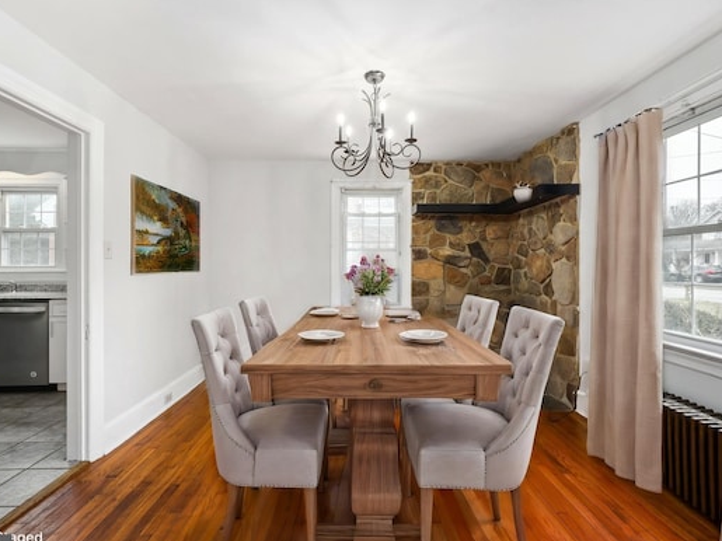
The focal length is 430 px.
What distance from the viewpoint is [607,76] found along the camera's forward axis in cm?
260

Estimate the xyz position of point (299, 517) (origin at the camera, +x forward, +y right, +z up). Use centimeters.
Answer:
(206, -30, -119)

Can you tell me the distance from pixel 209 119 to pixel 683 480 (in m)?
3.87

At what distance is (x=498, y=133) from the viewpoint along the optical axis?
3.75 m

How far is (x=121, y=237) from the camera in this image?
2.97 m

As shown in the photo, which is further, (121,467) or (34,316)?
(34,316)

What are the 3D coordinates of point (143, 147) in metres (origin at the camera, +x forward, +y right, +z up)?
(3.30, -1.68, 0.95)

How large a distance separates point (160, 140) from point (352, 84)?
1.85 m

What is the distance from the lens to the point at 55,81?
7.66 feet

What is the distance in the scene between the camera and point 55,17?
2013mm

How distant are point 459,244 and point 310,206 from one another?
1.71 metres

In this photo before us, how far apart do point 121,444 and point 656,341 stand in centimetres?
334

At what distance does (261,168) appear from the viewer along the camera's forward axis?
4754mm

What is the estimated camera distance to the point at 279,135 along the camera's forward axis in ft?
12.5

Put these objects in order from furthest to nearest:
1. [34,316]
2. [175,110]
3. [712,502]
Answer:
[34,316], [175,110], [712,502]

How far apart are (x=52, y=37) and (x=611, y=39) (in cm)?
287

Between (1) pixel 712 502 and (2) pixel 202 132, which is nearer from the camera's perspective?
(1) pixel 712 502

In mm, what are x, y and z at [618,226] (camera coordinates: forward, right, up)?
(2552, 1549, 266)

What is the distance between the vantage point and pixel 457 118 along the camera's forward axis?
3351 millimetres

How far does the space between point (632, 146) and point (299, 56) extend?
6.52 ft

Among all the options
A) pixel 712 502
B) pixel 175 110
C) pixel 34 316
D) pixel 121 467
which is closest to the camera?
pixel 712 502

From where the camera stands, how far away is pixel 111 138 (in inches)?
113

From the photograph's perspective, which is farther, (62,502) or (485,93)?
(485,93)
